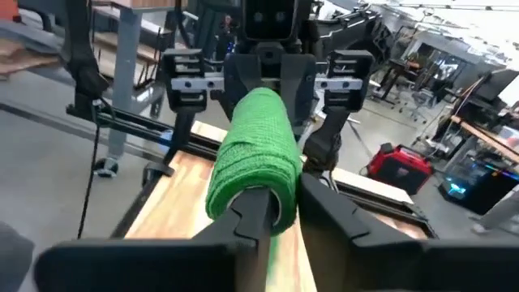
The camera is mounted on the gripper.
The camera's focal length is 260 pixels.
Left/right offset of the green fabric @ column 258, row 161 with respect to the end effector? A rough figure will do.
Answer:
Left 1 centimeter.
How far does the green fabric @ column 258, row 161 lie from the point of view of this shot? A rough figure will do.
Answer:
Roughly 9 centimeters.
